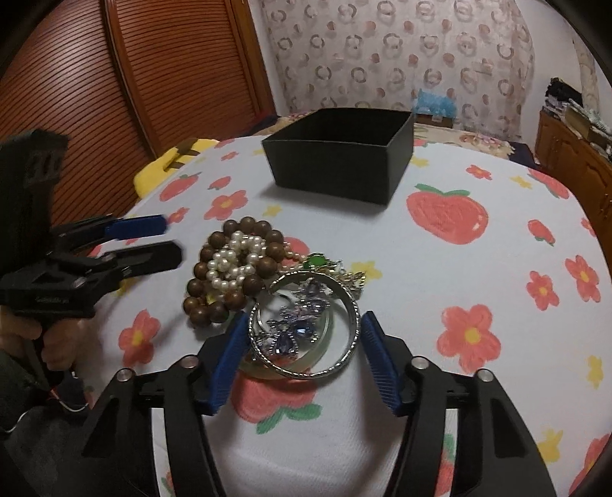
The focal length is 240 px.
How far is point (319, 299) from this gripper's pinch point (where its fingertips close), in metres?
0.015

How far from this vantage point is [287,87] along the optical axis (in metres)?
1.859

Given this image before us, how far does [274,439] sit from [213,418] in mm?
39

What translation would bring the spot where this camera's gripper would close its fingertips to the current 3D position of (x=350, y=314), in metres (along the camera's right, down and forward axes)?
(0.025, -0.004, 0.000)

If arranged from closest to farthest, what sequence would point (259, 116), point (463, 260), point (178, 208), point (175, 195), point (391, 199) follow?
point (463, 260), point (391, 199), point (178, 208), point (175, 195), point (259, 116)

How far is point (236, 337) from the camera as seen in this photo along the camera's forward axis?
99 mm

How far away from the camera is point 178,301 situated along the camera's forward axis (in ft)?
0.560

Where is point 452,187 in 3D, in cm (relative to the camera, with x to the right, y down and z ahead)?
(14.9, -7.1, 19.7)

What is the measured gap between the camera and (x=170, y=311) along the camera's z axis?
0.165m

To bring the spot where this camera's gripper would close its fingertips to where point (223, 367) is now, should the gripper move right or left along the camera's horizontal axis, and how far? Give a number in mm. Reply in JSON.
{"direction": "left", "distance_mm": 31}

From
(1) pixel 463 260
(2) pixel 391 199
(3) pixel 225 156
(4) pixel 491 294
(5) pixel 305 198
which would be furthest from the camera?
(3) pixel 225 156

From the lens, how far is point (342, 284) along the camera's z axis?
0.440ft

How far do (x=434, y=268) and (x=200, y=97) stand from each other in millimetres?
1175

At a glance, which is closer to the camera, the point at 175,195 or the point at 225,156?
the point at 175,195

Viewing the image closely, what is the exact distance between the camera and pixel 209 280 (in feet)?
0.504

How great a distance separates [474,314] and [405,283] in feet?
0.168

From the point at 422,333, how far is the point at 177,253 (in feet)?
0.501

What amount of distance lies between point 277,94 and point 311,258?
2417 mm

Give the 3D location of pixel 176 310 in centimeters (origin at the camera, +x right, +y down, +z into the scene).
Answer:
(-10.2, 4.2, 16.5)

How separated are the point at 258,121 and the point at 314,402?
1.443 meters

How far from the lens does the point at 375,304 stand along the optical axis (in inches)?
5.40

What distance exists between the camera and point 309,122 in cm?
26.2

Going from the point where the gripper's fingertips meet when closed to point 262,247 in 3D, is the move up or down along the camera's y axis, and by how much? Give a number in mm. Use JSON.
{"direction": "up", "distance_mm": 43}

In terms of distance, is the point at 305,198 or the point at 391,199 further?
the point at 305,198

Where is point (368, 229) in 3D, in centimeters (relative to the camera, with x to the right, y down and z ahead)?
(5.0, -2.2, 18.1)

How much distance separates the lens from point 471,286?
0.127 meters
